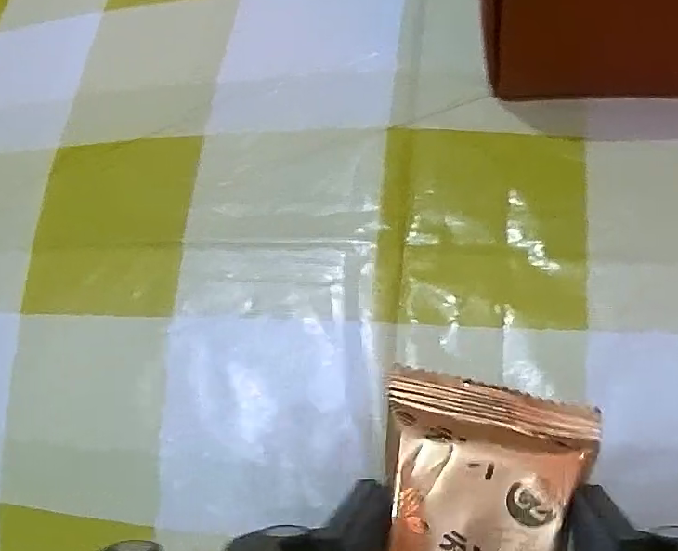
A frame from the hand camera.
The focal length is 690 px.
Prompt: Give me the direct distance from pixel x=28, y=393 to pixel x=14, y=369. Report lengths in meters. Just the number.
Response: 0.010

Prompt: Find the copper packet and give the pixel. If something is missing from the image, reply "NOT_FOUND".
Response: x=475, y=541

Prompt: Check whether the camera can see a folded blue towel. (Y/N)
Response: N.

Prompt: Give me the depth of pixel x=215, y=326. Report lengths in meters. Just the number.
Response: 0.184

